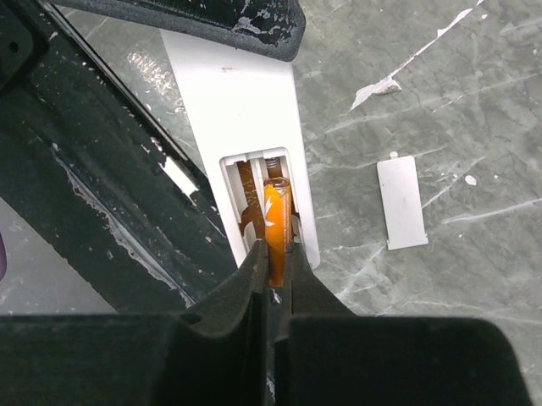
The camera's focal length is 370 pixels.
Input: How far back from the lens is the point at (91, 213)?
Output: It's 269 mm away.
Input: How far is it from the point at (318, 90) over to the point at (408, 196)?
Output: Estimated: 89 mm.
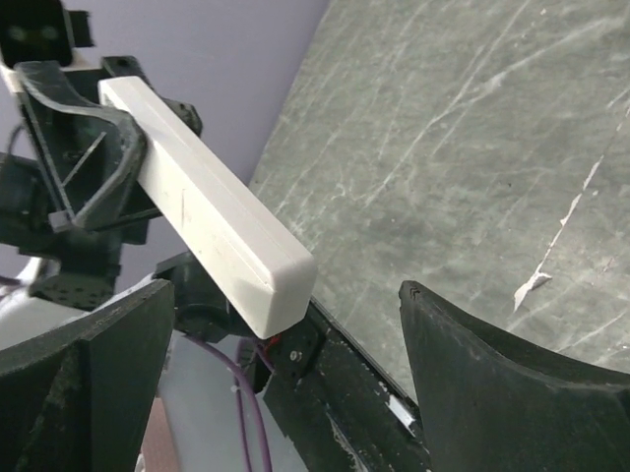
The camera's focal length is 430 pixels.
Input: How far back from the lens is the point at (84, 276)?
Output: It's 339 mm away.
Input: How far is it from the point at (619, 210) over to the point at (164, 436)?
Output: Estimated: 679 mm.
